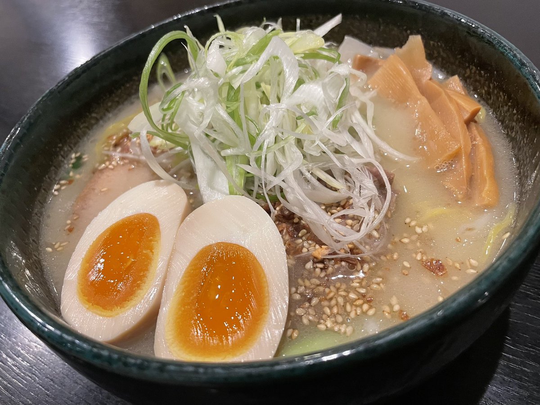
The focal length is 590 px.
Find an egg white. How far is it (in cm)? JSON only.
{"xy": [248, 236], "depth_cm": 19.4}
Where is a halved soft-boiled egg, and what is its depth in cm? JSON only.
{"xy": [225, 286], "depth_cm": 18.2}
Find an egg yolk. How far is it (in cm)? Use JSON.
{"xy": [218, 304], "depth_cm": 17.9}
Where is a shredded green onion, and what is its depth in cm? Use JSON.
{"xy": [274, 126], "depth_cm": 20.8}
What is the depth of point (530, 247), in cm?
15.8
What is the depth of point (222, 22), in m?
0.279
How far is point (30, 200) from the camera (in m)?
0.226
